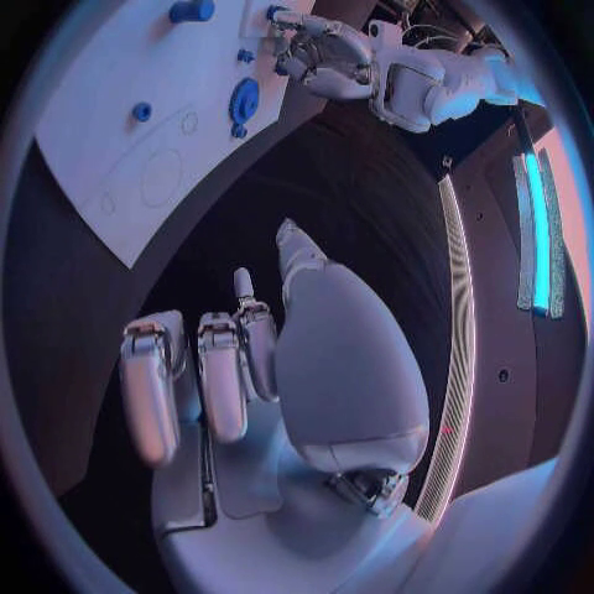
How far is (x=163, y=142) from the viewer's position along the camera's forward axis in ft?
0.39

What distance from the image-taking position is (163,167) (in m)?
0.14

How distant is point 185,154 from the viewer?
15.7cm
